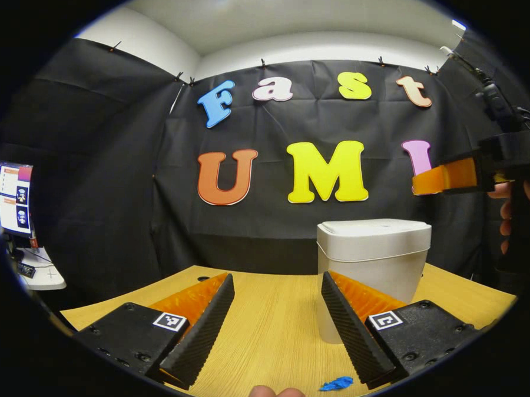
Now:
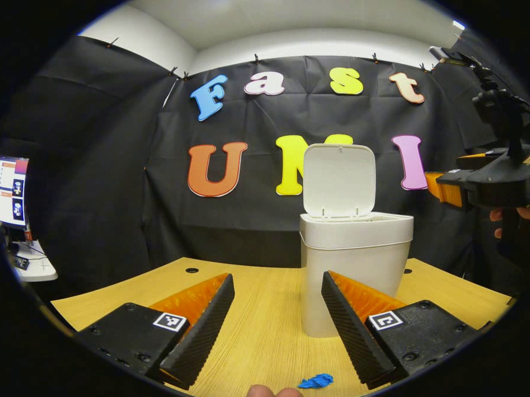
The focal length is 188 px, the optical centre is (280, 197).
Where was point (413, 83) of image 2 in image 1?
[420, 87]
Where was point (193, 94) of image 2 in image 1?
[200, 100]
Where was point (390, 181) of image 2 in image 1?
[401, 187]
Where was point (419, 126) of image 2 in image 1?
[428, 131]
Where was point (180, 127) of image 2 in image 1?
[188, 134]
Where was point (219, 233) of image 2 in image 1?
[231, 242]
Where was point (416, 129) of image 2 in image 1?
[424, 134]
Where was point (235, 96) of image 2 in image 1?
[244, 102]
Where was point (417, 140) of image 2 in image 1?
[426, 144]
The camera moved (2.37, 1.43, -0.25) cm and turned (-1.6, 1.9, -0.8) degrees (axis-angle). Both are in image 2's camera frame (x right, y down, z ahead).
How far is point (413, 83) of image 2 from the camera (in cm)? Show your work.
Same point in image 1: (420, 87)
Lens distortion: too large to triangulate
Estimated depth ≈ 68.0 cm
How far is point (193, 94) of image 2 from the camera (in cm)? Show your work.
Same point in image 1: (200, 100)
Lens distortion: too large to triangulate
Estimated depth ≈ 91.0 cm
